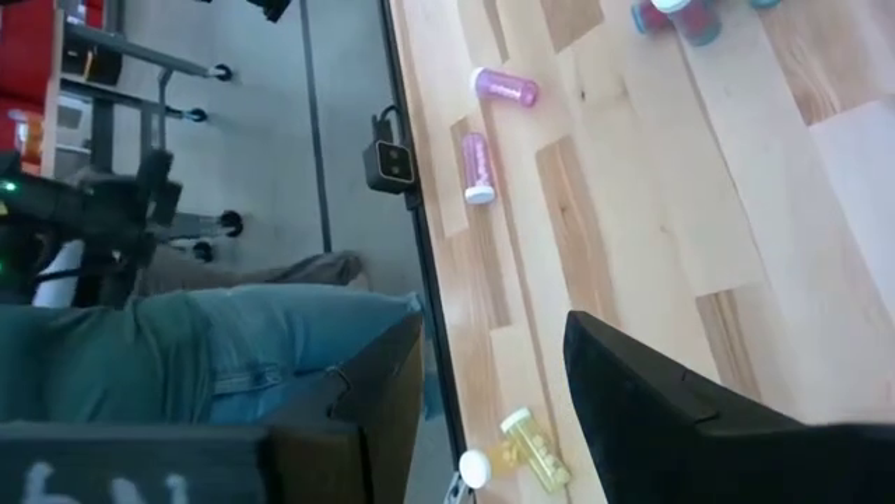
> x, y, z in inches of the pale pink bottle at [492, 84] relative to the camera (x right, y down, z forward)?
(1.5, -6.1, 16.2)
